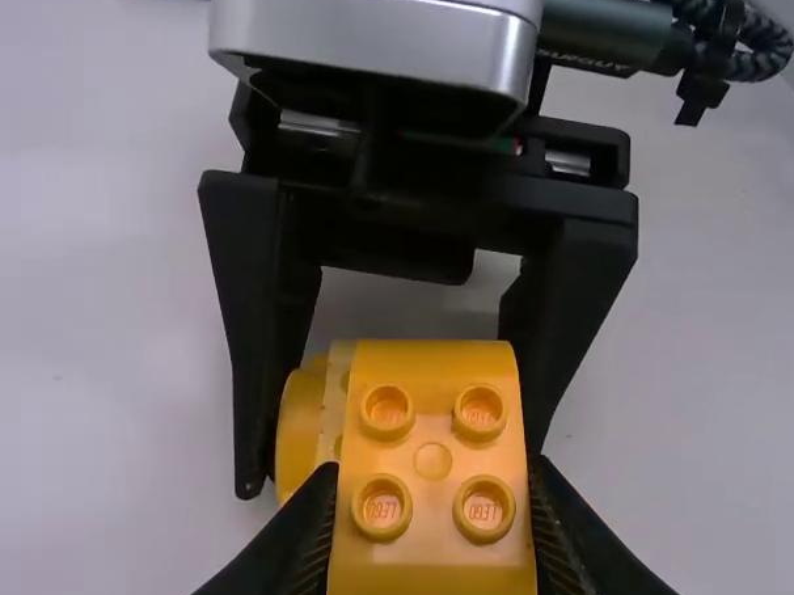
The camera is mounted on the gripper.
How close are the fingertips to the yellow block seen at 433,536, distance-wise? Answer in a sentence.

Distance from the claw tips to the yellow block seen at 433,536 is estimated at 1.6 cm.

